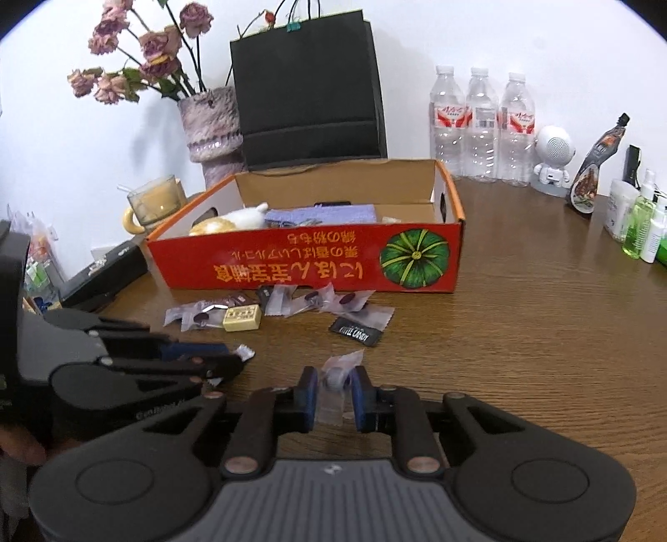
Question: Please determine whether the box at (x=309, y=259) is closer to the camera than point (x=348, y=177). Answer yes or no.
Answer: yes

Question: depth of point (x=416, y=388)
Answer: 19.9 centimetres

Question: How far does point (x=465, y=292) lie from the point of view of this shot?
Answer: 26.9 centimetres

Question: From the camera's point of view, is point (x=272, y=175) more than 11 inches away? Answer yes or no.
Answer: yes

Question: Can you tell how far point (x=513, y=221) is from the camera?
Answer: 37.4 centimetres

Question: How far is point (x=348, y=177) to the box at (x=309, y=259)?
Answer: 22.3 centimetres

